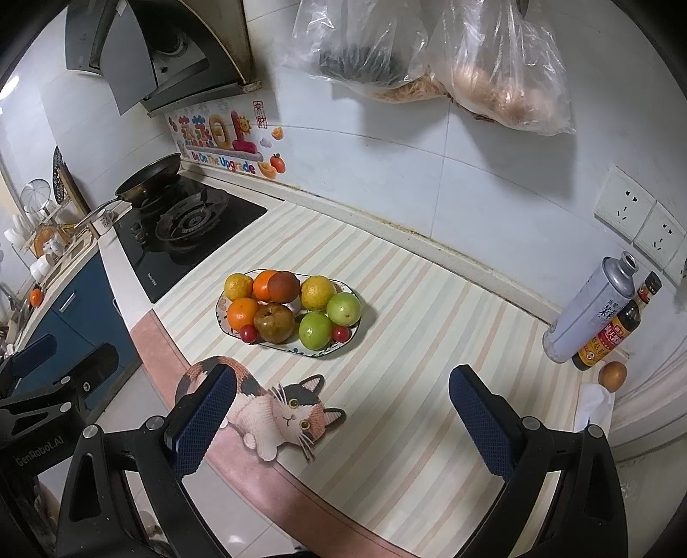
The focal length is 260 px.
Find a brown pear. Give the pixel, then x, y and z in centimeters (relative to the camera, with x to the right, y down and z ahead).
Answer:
[273,323], at (-10.4, 4.9, 40.0)

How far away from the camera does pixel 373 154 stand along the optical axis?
461mm

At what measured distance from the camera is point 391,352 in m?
0.427

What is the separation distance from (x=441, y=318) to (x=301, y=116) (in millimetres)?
512

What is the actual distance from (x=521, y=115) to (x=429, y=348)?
0.373 metres

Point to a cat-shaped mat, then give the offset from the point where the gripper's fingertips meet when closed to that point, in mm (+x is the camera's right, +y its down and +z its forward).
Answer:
[275, 404], offset (-106, 141, 255)

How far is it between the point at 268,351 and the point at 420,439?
0.946ft

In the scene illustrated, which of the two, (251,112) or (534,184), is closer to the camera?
(534,184)

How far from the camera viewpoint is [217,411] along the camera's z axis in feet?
0.302

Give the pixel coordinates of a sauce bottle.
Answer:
[614,328]

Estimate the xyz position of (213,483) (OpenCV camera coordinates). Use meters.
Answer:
(-0.587, 0.883, 0.877)

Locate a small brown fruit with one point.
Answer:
(613, 374)

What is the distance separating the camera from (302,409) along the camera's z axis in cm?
37.8

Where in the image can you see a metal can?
(591, 309)

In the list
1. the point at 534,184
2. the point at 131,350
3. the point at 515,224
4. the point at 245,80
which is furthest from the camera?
the point at 131,350

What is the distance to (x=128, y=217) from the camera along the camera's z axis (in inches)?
32.72

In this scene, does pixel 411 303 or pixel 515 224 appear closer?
pixel 515 224

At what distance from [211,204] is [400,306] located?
0.639 m

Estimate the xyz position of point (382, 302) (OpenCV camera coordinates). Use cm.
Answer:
(7.6, 1.9, 49.0)

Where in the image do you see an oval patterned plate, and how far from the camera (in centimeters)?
[222,327], 44.8 centimeters

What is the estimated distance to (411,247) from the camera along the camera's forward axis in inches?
21.85

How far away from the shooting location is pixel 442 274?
0.521m

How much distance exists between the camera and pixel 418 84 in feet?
0.889
